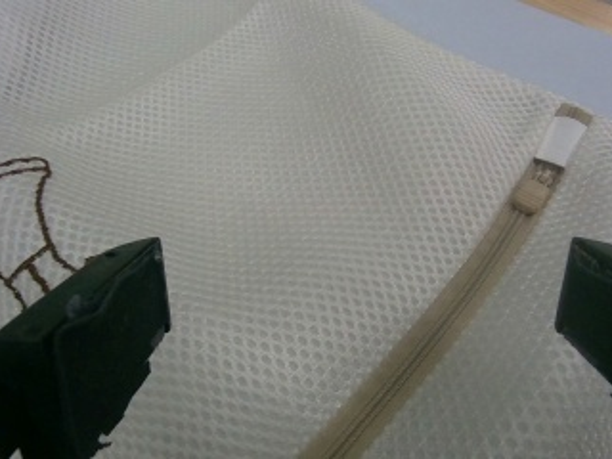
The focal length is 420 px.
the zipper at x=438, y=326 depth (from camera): 0.135m
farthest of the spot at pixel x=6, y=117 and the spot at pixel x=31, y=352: the spot at pixel x=6, y=117
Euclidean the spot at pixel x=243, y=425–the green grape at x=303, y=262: not in this picture
